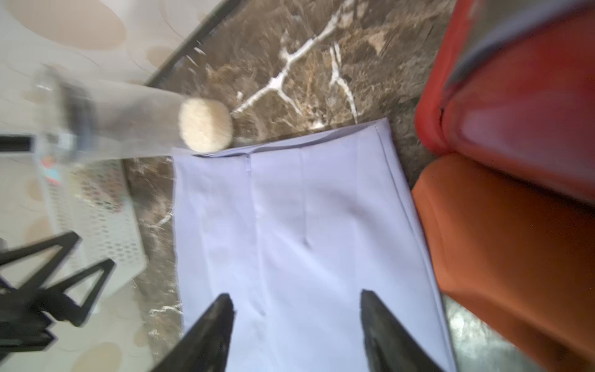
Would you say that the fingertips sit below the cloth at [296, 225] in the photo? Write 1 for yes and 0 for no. 1
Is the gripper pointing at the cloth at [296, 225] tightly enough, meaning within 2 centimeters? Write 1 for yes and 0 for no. 0
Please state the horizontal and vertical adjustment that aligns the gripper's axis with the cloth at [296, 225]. 0.1 centimeters to the left, 5.7 centimeters down
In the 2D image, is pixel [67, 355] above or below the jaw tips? below
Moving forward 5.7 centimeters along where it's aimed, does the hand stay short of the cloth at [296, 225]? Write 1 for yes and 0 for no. 1
